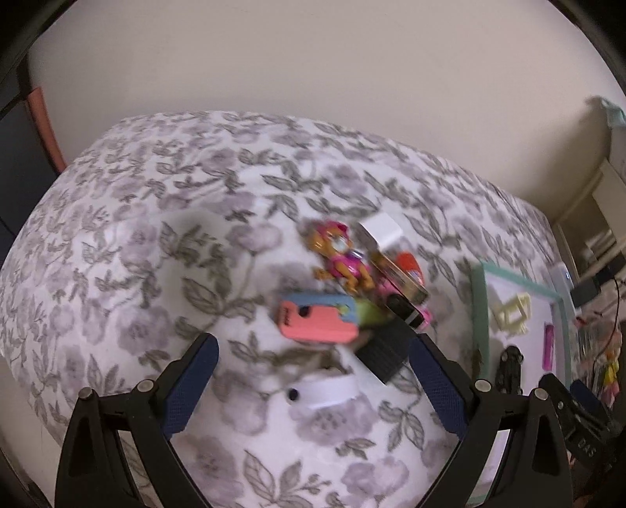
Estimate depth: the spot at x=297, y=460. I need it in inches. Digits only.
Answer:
6.3
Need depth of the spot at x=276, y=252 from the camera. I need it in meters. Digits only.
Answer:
0.263
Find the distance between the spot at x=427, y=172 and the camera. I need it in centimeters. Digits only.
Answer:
37.6
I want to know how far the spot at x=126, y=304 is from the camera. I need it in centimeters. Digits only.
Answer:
20.9
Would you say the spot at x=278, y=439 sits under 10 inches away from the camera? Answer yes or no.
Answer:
Yes
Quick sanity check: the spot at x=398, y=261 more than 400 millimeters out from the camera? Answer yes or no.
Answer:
No
